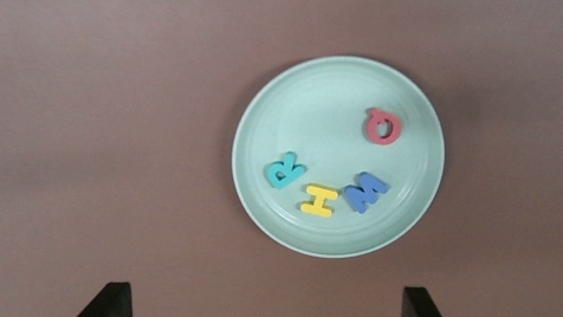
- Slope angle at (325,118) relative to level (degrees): 0
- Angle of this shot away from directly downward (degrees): 19
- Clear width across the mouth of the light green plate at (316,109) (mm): 191
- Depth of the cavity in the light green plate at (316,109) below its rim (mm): 24
